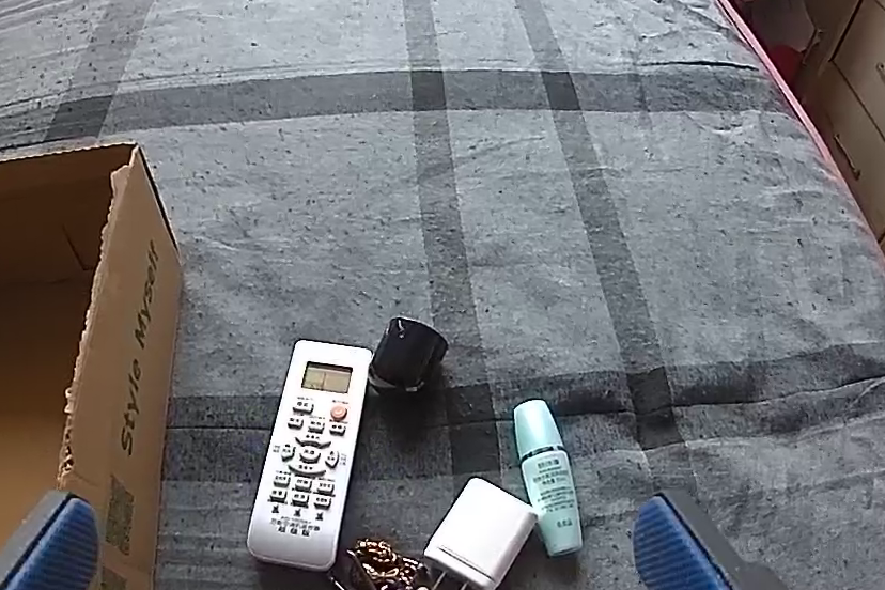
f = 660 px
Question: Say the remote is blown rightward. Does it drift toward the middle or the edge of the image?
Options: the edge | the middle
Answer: the middle

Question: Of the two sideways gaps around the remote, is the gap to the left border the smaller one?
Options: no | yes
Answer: yes

